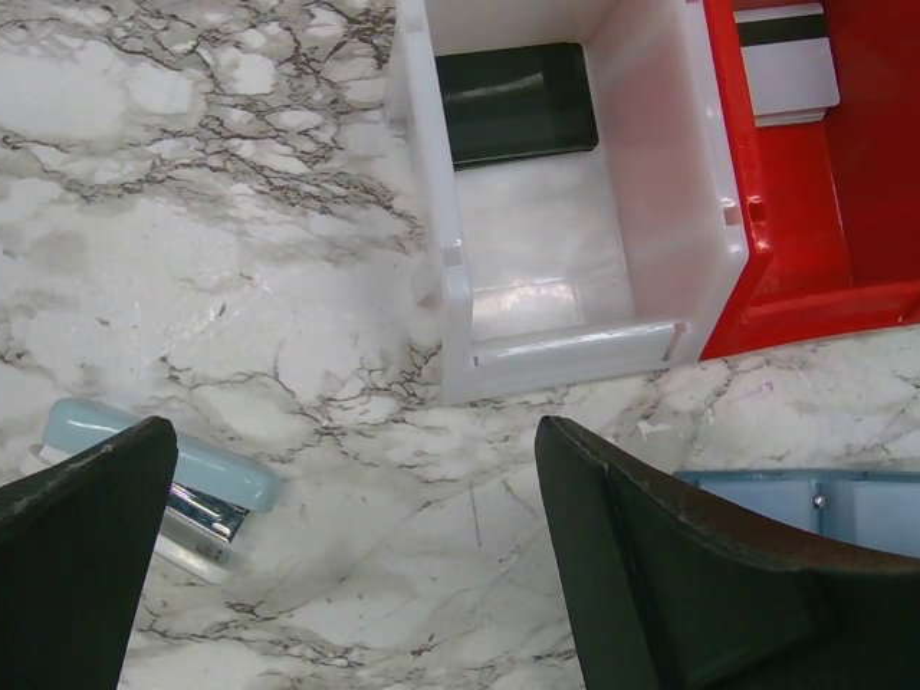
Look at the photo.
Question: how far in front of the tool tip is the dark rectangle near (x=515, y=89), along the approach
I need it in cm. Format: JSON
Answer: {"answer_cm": 21.5}

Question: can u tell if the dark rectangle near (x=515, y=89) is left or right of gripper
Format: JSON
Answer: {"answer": "right"}

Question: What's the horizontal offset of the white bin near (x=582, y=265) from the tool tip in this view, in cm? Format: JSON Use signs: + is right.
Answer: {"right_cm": 10.6}

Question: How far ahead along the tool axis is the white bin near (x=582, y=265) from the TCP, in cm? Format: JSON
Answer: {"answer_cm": 15.2}

